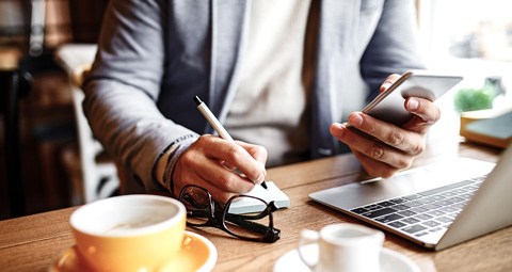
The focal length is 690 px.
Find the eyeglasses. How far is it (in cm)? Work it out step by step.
Position in the image: (230, 214)
Opposite edges: (179, 200), (280, 230)
Span in pixels = sqrt((280 - 179)^2 + (230 - 200)^2) = 105 px
True span ≈ 12.2 cm
Distance from the camera = focal length * true span / span in pixels = 690 * 12.2 / 105 = 80.2 cm
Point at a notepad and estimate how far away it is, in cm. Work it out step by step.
Position in the image: (264, 195)
Opposite edges: (229, 208), (284, 193)
Span in pixels = sqrt((284 - 229)^2 + (208 - 193)^2) = 57 px
True span ≈ 7.0 cm
Distance from the camera = focal length * true span / span in pixels = 690 * 7.0 / 57 = 84.7 cm
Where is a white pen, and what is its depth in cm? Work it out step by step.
Position in the image: (216, 124)
Opposite edges: (194, 97), (267, 188)
Span in pixels = sqrt((267 - 194)^2 + (188 - 97)^2) = 117 px
True span ≈ 14.5 cm
Distance from the camera = focal length * true span / span in pixels = 690 * 14.5 / 117 = 85.5 cm
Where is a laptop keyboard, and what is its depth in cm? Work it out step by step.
Position in the image: (422, 208)
Opposite edges: (351, 211), (484, 178)
Span in pixels = sqrt((484 - 351)^2 + (211 - 178)^2) = 137 px
True span ≈ 16.1 cm
Distance from the camera = focal length * true span / span in pixels = 690 * 16.1 / 137 = 81.1 cm
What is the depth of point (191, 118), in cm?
121.9
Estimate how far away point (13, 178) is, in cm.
121.6
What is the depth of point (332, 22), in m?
1.209
